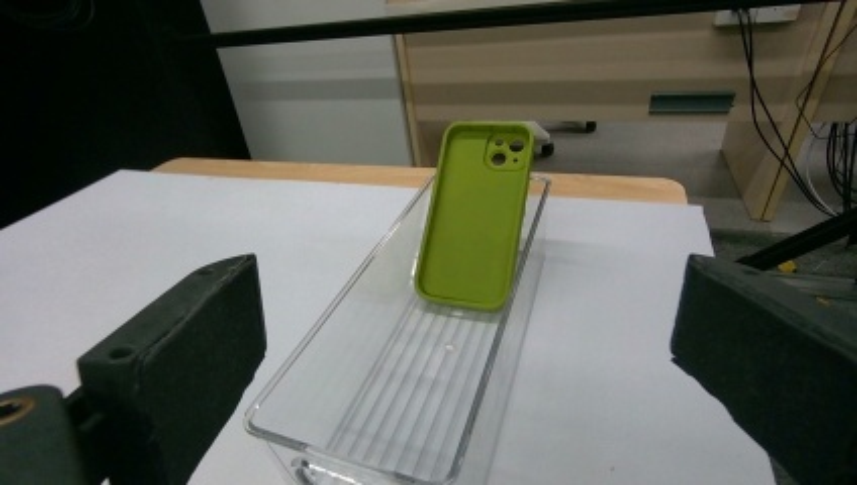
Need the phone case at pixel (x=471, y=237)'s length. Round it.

about 6 in

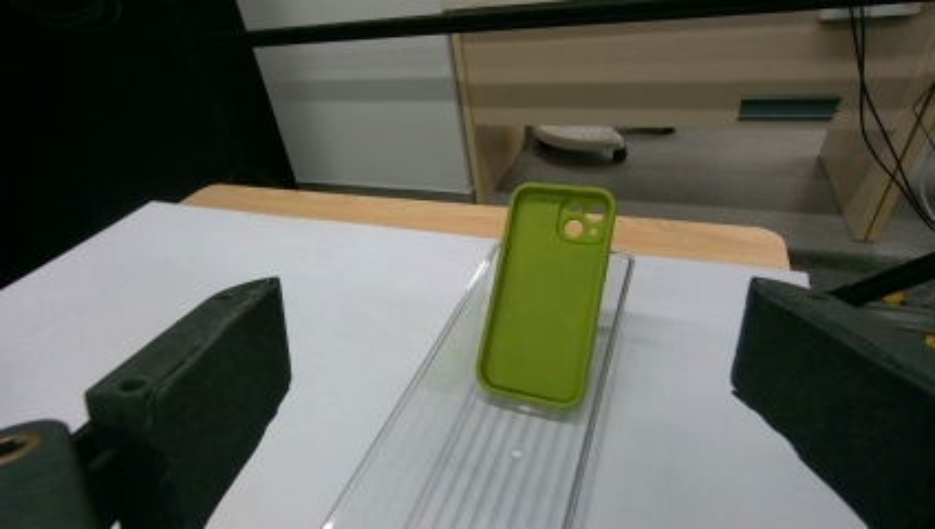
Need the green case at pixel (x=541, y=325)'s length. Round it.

about 6 in

